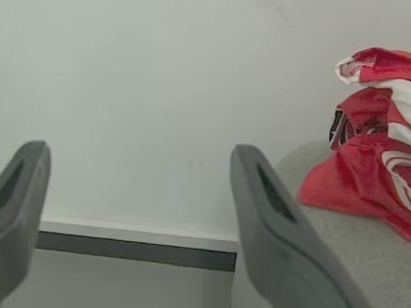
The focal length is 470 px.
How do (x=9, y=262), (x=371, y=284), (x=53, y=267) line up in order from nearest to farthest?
(x=9, y=262) → (x=371, y=284) → (x=53, y=267)

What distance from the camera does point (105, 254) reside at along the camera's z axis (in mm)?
766

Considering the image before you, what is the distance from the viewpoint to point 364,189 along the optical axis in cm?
37.4

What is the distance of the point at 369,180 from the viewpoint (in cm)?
36.6

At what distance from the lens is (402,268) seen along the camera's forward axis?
334mm

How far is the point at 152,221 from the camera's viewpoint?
0.737 meters

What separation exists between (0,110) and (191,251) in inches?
14.78

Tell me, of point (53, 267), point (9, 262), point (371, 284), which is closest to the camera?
point (9, 262)

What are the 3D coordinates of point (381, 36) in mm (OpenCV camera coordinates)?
(212, -146, 585)

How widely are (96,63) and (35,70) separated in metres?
0.089

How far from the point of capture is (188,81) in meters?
0.614

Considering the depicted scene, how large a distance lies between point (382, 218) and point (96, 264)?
517mm

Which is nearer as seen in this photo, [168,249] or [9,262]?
[9,262]

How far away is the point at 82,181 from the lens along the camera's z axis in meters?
0.697

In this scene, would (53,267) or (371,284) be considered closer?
(371,284)

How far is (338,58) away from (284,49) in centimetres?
7.0

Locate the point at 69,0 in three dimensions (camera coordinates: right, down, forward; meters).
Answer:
(-0.176, -0.196, 0.553)

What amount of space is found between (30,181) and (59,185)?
0.646 m

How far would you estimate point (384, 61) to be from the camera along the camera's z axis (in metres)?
0.359

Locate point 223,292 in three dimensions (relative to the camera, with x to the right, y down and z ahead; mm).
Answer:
(23, 217, 741)

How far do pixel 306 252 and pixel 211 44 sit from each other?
0.532 meters

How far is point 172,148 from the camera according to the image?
2.188 ft

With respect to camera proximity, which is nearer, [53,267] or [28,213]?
[28,213]
